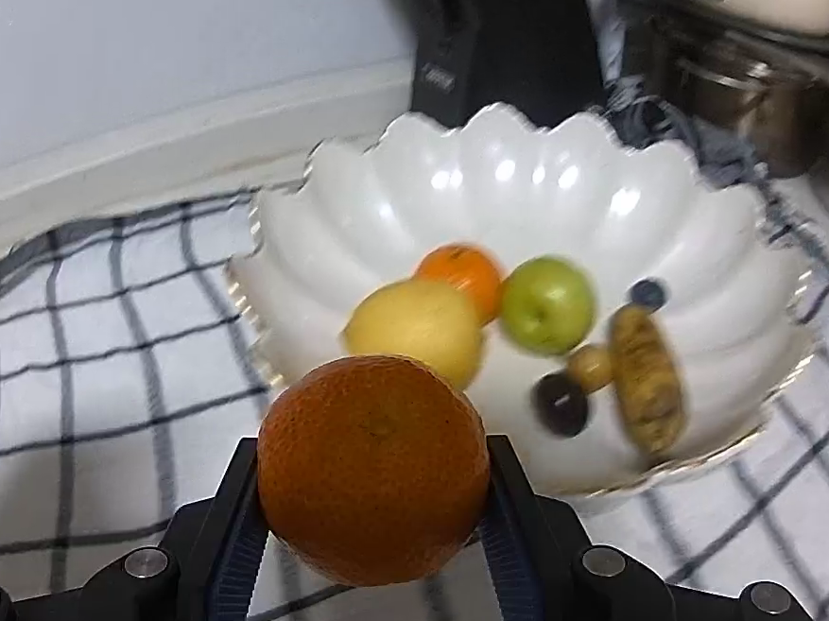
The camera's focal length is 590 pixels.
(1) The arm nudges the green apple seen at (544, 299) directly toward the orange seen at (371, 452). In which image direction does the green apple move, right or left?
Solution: left
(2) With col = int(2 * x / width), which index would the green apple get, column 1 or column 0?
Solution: column 1
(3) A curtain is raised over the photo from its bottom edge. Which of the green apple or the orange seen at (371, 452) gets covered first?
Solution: the orange
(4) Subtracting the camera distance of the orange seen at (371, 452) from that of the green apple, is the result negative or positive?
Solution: positive
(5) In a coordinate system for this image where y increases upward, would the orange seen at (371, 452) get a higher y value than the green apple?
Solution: no
